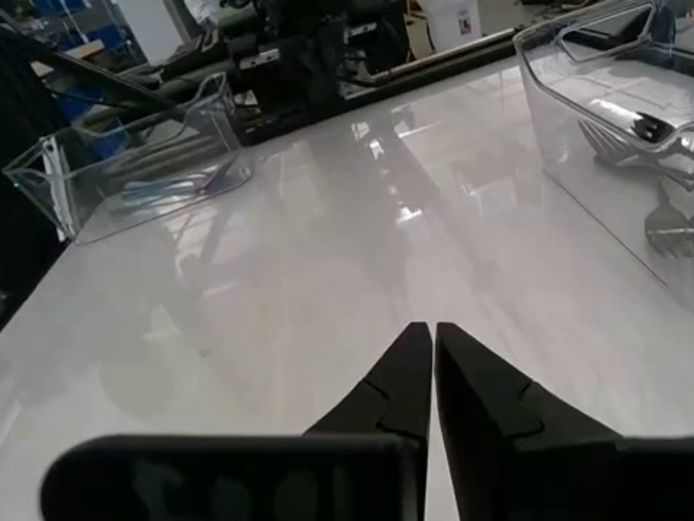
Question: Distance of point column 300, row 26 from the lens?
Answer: It's roughly 56.2 cm from the lens.

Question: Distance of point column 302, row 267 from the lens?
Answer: It's roughly 38.1 cm from the lens.

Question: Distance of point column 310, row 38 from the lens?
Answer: It's roughly 57.6 cm from the lens.

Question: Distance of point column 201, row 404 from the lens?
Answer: It's roughly 29.0 cm from the lens.

